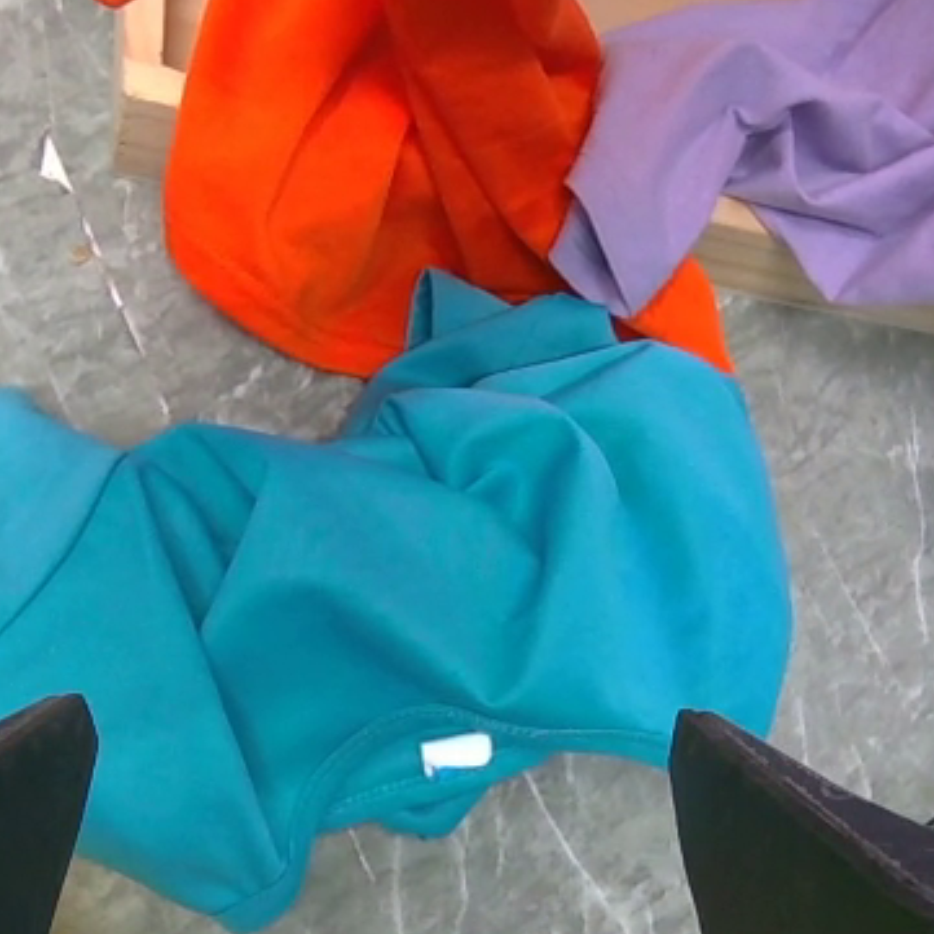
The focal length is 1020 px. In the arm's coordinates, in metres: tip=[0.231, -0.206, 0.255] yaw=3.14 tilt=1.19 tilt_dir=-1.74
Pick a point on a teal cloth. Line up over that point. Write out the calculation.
Teal cloth: pixel (523, 554)
Spot straight below the gripper: (178, 807)
Offset right in the image ≈ 0.109 m
Offset up in the image ≈ 0.089 m
Image right, in the arm's axes = (cos(yaw), sin(yaw)) = (cos(3.14), sin(3.14)) = (-1.000, 0.002)
Image up, in the arm's axes = (-sin(yaw), cos(yaw)) = (-0.002, -1.000)
Move = offset right × image right + offset up × image up = 0.109 × (-1.000, 0.002) + 0.089 × (-0.002, -1.000) = (-0.109, -0.089) m
Target = tip + move = (0.231, -0.206) + (-0.109, -0.089) = (0.122, -0.295) m
Length of the move = √((-0.109)² + (-0.089)²) = 0.141 m
Lined up already (within 0.02 m)? 0.141 ≥ 0.02, so no
